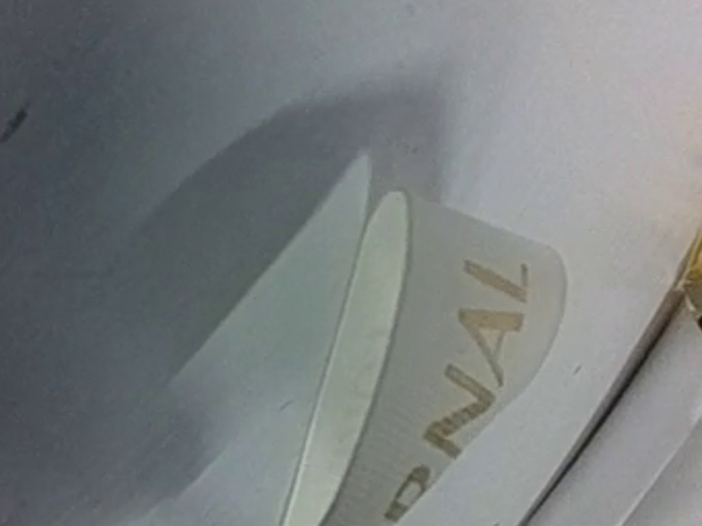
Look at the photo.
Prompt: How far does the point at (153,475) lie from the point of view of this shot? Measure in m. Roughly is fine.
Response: 0.10

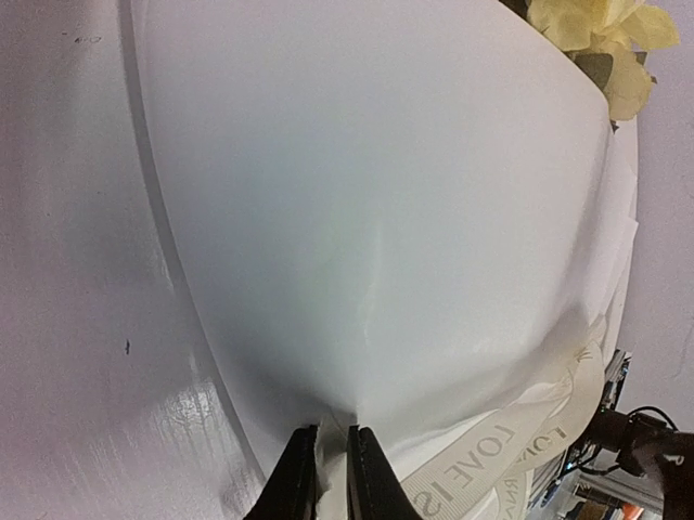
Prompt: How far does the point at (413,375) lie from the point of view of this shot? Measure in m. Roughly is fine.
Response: 0.16

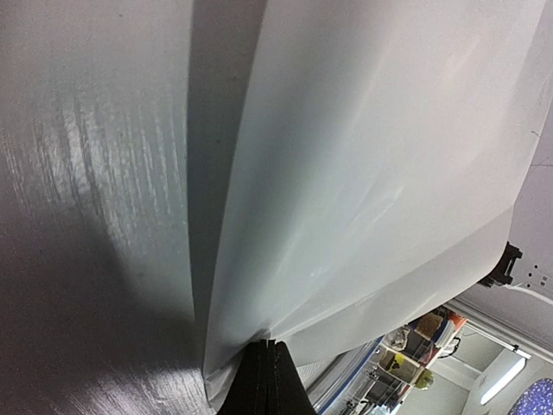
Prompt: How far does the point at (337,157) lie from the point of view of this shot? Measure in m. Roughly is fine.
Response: 0.08

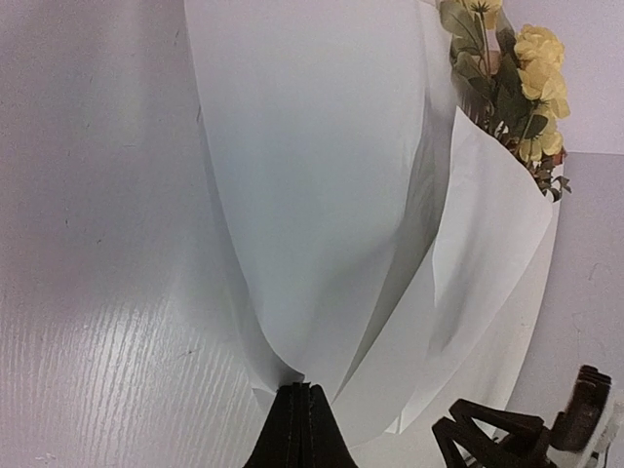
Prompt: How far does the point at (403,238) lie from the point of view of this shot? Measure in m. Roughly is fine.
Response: 0.25

